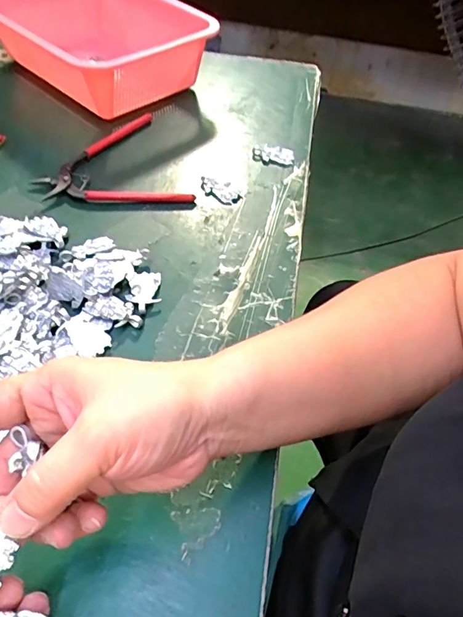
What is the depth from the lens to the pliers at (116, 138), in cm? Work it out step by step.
Edges: (42, 199), (195, 199)
True span across the line of sight ≈ 15.2 cm
Span in pixels = 195 - 42 = 153 px
Focal length ≈ 470 px
Distance = focal length * true span / span in pixels = 470 * 15.2 / 153 = 46.7 cm
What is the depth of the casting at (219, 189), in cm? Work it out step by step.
Edges: (200, 188), (242, 196)
True span across the line of sight ≈ 4.1 cm
Span in pixels = sqrt((242 - 200)^2 + (196 - 188)^2) = 43 px
Distance = focal length * true span / span in pixels = 470 * 4.1 / 43 = 44.8 cm
